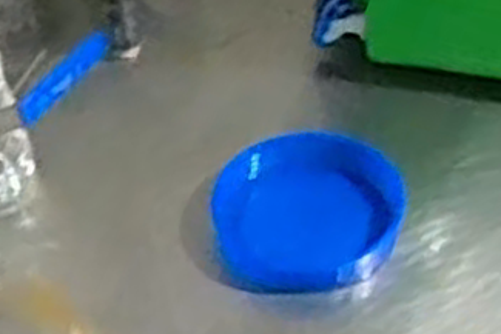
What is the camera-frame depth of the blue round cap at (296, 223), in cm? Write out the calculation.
Opposite edges: (209, 212), (405, 212)
Actual span across the line of sight ~ 12.9 cm
Span in pixels = 405 - 209 = 196 px
Focal length ~ 1170 px
Distance from the camera = focal length * actual span / span in pixels = 1170 * 12.9 / 196 = 77.0 cm
